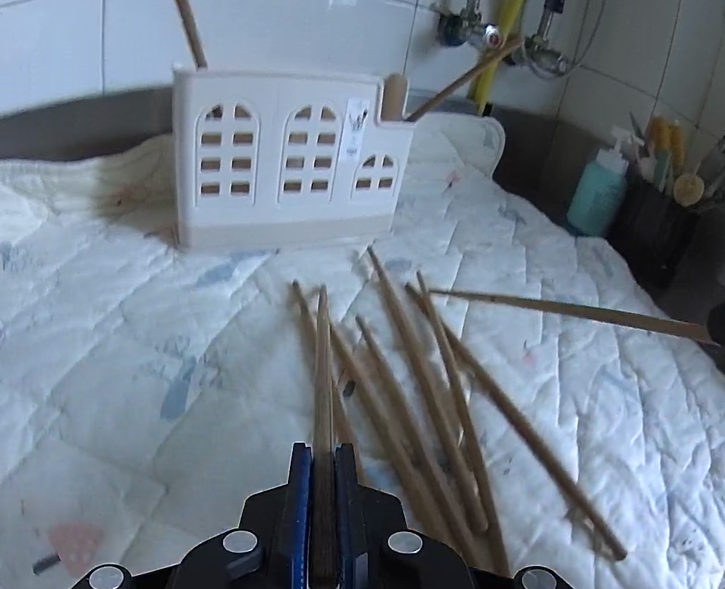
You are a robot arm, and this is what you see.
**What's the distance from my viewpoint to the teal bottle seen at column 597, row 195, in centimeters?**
52.2 cm

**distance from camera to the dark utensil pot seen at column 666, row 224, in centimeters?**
45.5 cm

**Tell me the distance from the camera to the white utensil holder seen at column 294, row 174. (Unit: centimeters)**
31.6 cm

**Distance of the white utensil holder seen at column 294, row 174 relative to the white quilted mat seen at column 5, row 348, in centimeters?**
23.8 cm

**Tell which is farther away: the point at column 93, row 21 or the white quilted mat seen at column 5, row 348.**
The point at column 93, row 21

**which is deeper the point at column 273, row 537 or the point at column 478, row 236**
The point at column 478, row 236

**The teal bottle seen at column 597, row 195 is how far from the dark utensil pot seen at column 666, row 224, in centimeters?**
10.5 cm

